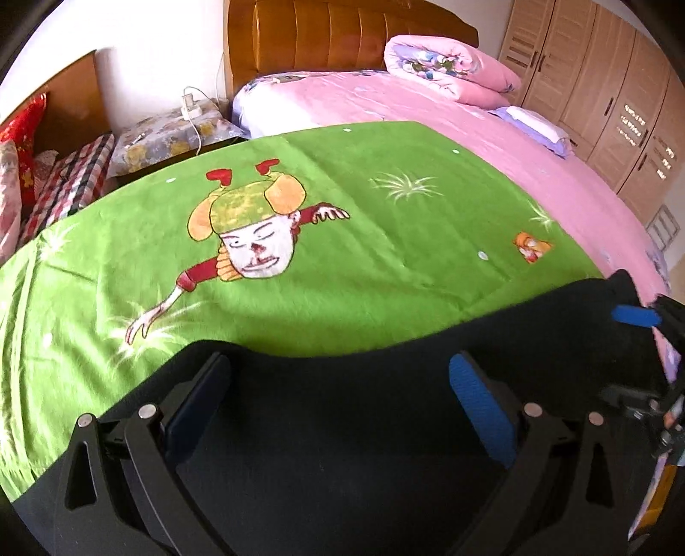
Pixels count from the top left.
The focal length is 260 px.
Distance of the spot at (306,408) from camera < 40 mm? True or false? False.
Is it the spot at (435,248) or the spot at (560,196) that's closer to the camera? spot at (435,248)
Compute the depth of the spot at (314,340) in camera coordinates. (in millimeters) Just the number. 137
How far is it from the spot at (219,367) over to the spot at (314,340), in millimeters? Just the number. 55
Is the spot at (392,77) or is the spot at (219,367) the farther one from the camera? spot at (392,77)
